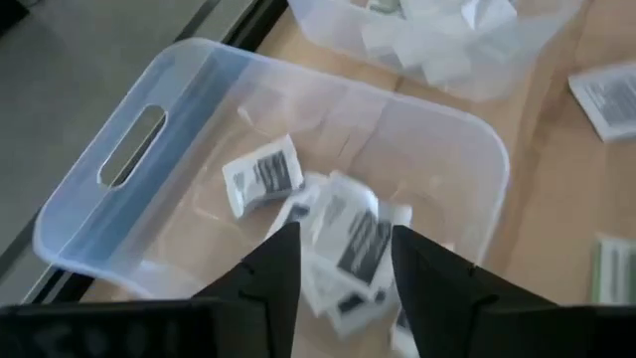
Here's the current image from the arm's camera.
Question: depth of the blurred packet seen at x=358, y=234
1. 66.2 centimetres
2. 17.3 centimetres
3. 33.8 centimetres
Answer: 2.

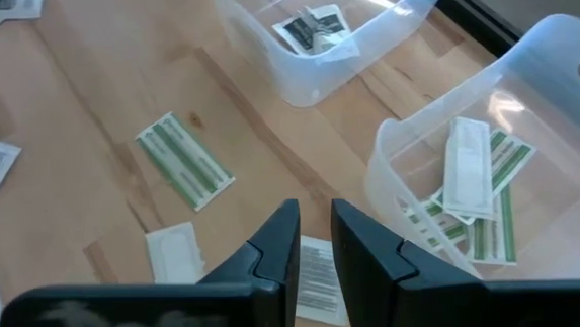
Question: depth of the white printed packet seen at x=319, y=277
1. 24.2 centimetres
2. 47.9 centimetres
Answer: 1.

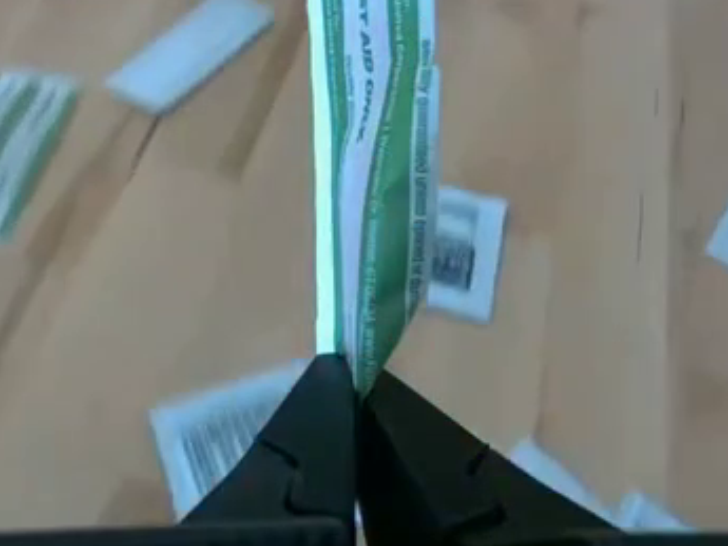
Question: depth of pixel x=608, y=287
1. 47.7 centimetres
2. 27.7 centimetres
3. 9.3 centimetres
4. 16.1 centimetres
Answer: 2.

